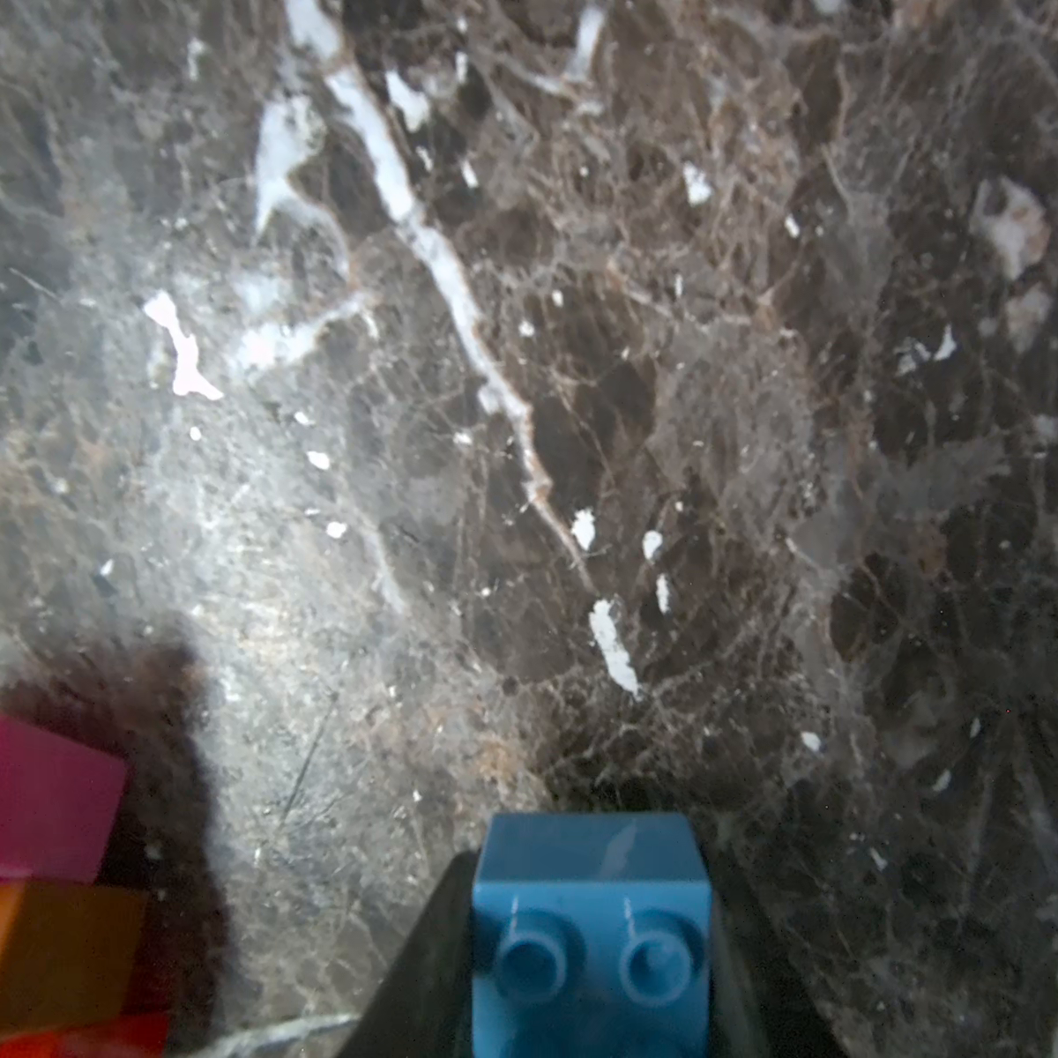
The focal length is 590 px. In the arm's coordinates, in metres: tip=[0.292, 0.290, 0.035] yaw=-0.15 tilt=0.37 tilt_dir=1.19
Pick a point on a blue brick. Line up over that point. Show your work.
Blue brick: at (590, 915)
Where the gripper would land: (584, 882)
Gap right in the image ≈ -0.001 m
Gap up in the image ≈ 0.007 m, ignoring height (the point only appears below the landing spot because of the viewpoint)
Image right, in the arm's axes = (cos(yaw), sin(yaw)) = (cos(-0.15), sin(-0.15)) = (0.989, -0.149)
Image up, in the arm's axes = (-sin(yaw), cos(yaw)) = (0.149, 0.989)
Move = gap right * image right + gap up * image up = -0.001 * (0.989, -0.149) + 0.007 * (0.149, 0.989) = (0.000, 0.007) m
Target = tip + move = (0.292, 0.290) + (0.000, 0.007) = (0.292, 0.297) m
Length of the move = sqrt(0.000^2 + 0.007^2) = 0.007 m
Already lined up (within 0.02 m)? 0.007 < 0.02, so yes
